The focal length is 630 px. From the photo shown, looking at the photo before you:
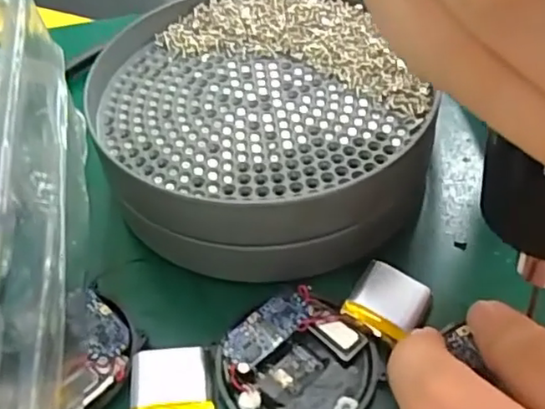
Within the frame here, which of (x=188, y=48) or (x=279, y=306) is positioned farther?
(x=188, y=48)

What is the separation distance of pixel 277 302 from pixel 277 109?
0.065 m

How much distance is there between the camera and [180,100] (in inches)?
8.54

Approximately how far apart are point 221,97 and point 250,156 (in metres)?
0.032

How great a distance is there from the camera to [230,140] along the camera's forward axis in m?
0.202

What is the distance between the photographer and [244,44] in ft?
0.763

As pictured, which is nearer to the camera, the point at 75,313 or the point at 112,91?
the point at 75,313

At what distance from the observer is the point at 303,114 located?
0.209m

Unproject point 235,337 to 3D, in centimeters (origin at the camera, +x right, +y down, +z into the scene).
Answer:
(-1.0, 3.7, 17.8)

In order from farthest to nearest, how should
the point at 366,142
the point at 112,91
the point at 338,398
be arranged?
the point at 112,91 → the point at 366,142 → the point at 338,398

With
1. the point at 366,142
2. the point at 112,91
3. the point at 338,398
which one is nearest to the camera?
the point at 338,398

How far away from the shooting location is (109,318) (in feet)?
0.611

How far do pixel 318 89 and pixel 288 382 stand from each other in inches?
3.86

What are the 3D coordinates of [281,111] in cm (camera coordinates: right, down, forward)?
(0.3, -3.1, 20.9)

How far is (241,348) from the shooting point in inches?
6.92

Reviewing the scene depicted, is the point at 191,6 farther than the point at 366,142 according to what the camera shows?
Yes

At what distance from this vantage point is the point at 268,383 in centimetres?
17.4

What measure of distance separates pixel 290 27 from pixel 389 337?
0.120m

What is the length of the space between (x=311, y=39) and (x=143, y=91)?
63mm

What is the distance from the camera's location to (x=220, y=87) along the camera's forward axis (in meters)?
0.221

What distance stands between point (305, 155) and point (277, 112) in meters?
0.022

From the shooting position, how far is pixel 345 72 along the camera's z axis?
0.712ft

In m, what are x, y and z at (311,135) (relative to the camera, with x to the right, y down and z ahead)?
(0.013, -0.022, 0.201)
